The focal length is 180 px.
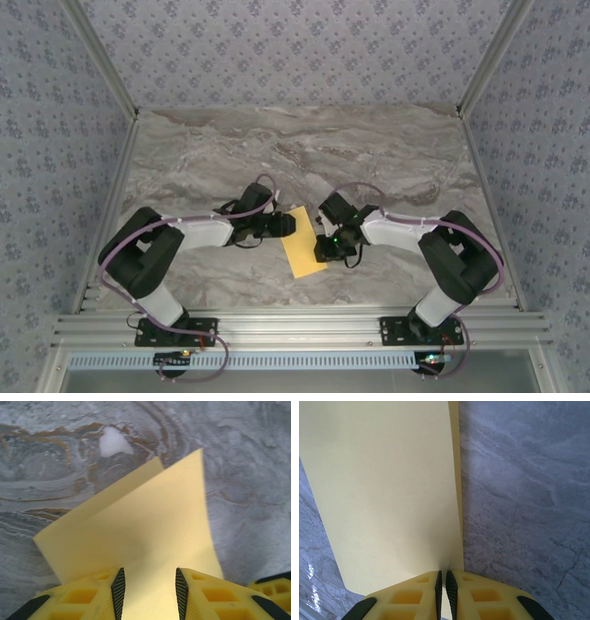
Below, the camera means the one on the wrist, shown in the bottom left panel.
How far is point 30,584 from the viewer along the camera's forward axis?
0.083 m

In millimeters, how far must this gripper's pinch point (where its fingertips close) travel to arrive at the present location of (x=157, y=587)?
37

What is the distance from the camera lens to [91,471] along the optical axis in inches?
3.93

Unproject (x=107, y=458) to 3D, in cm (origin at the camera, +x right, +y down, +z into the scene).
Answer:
(-2.4, -3.1, 10.5)

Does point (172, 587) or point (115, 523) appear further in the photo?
point (172, 587)

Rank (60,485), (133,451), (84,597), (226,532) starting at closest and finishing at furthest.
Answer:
(84,597) → (60,485) → (133,451) → (226,532)

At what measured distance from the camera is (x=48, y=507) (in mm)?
88

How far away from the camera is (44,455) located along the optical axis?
87mm

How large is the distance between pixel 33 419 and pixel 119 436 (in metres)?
0.045

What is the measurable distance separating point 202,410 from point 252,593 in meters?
0.147

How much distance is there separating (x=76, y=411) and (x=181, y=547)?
111 millimetres

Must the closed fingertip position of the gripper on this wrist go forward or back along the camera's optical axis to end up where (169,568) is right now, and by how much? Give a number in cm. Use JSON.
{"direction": "forward", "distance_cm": 3.7}

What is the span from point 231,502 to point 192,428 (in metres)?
0.080

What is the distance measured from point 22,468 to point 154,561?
92 mm

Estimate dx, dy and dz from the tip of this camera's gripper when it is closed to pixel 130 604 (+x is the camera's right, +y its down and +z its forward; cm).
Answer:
(-1.2, 2.4, 2.0)

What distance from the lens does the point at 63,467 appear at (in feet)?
0.302

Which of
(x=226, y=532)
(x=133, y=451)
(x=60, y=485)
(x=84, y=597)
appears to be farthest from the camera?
(x=226, y=532)

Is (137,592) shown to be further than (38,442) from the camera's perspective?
Yes

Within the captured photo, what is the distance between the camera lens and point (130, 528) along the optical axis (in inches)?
4.34

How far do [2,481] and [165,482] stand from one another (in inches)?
3.60

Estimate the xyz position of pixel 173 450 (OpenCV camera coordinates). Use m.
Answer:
(0.019, -0.045, 0.134)

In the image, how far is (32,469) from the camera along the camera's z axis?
0.085 meters

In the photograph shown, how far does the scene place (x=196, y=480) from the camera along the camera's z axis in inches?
5.74

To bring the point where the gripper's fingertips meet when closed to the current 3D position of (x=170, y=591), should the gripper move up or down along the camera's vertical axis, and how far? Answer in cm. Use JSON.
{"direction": "down", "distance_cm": 2.4}

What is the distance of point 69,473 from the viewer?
9.4 centimetres

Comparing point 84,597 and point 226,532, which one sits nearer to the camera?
point 84,597

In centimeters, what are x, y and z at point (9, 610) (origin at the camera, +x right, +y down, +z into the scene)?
(-6.2, 4.4, 7.9)
